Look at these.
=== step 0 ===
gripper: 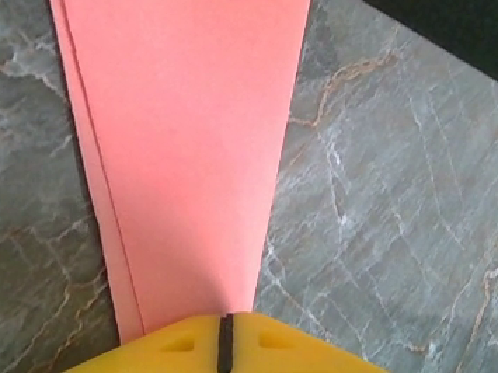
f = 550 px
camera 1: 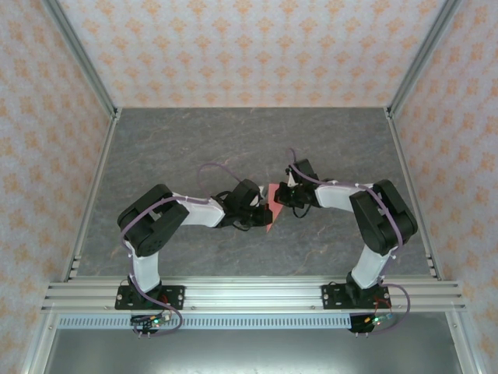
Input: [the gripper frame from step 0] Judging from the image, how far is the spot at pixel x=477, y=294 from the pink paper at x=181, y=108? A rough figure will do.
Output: 13 centimetres
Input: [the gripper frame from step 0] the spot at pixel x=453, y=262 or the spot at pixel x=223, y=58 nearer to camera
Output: the spot at pixel x=223, y=58
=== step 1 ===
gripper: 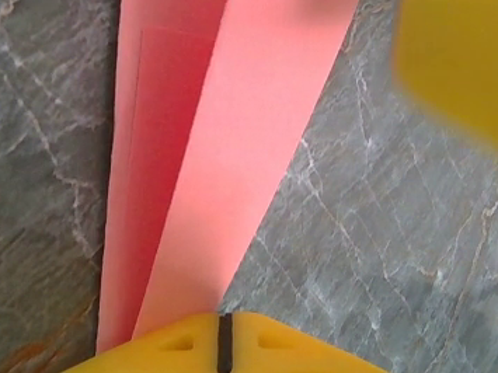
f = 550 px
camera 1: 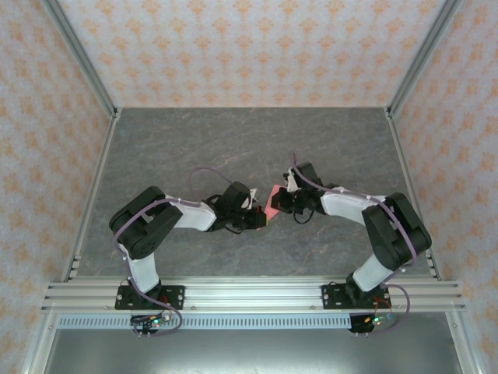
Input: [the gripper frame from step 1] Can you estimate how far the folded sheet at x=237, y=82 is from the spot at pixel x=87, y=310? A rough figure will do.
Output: 4 centimetres
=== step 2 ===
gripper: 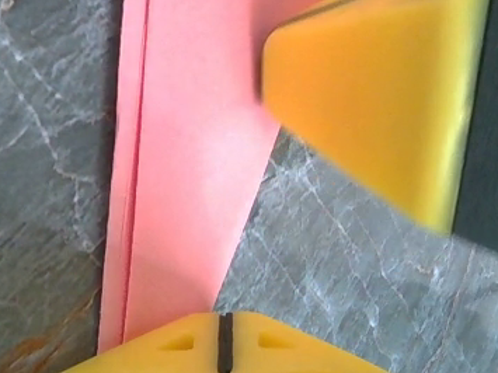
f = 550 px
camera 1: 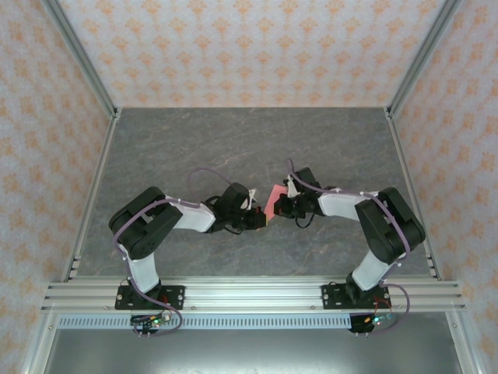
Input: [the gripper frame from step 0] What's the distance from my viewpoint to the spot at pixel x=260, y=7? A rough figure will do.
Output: 9 centimetres
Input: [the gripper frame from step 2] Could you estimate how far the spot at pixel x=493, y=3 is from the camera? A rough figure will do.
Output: 7 centimetres
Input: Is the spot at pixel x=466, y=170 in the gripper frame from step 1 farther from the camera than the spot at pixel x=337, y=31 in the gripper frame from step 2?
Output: yes
